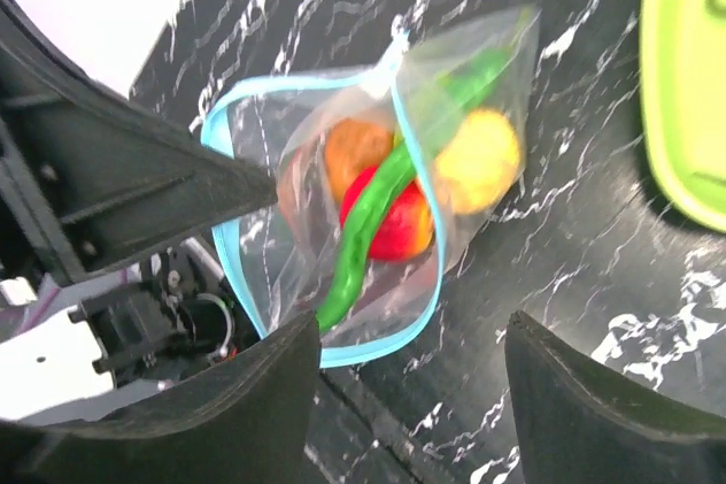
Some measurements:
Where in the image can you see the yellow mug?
I can't find the yellow mug in this picture.
